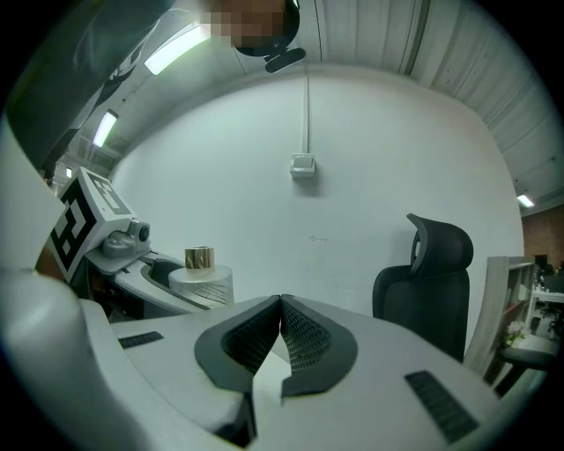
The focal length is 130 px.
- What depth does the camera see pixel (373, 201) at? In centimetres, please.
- ~44.6 centimetres
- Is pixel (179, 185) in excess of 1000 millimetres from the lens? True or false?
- false
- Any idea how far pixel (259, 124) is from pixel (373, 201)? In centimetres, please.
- ~65.2 centimetres
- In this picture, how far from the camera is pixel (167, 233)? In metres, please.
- ~0.673 metres
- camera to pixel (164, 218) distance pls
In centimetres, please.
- ~69.7 centimetres
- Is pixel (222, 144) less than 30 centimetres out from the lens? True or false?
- false
